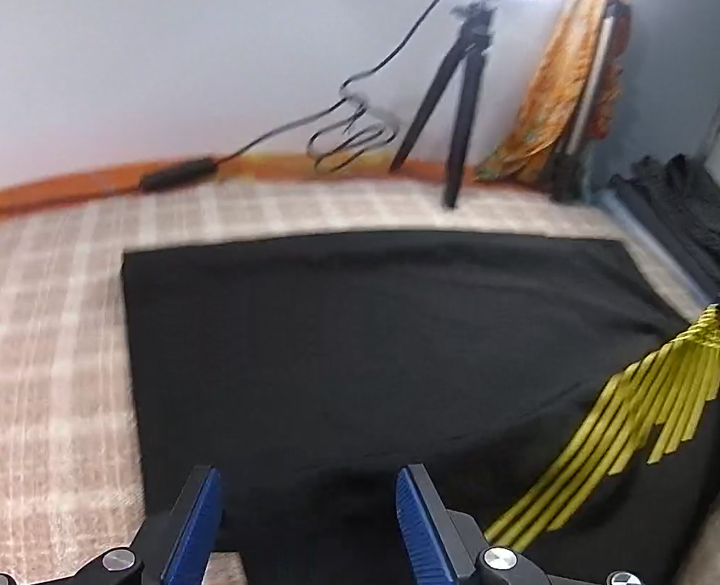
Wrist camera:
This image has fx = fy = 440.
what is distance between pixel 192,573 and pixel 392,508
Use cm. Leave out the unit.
11.0
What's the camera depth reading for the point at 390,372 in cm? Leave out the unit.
22.2
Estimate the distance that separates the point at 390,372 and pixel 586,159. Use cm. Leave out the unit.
49.8
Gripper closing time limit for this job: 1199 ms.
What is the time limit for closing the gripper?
The gripper closing time limit is 1199 ms.
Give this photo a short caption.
Black cloth spread on a bed
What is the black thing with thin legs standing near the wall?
It looks like a small tripod.
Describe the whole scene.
A black cloth is spread over a checked cover, with the two blue-padded fingers of a gripper reaching in from the bottom. Yellow-green strands hang over the cloth on the right. Behind it are a black tripod, a looped black cable and an orange patterned cloth near a pale wall.
